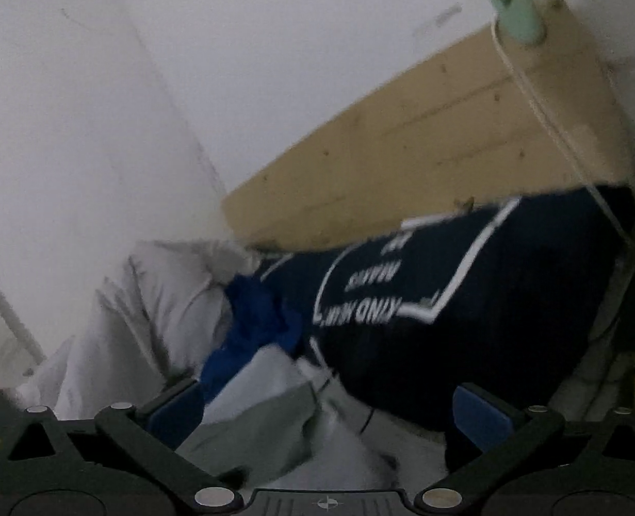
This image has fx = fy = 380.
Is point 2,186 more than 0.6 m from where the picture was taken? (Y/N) Y
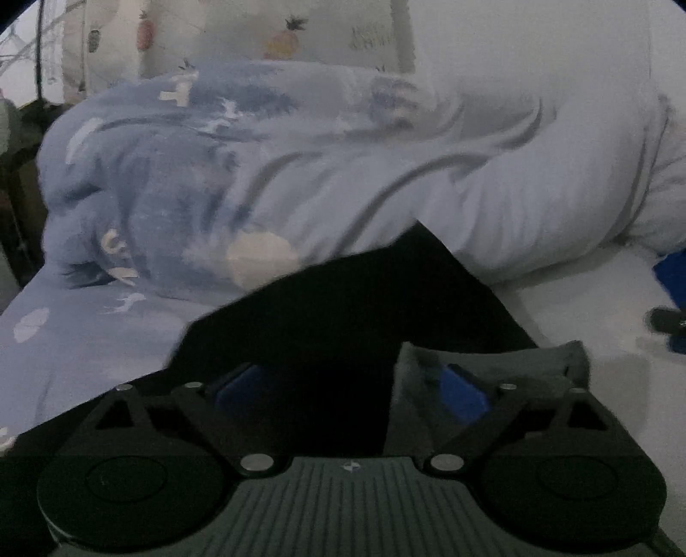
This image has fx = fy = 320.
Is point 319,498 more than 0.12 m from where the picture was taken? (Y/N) N
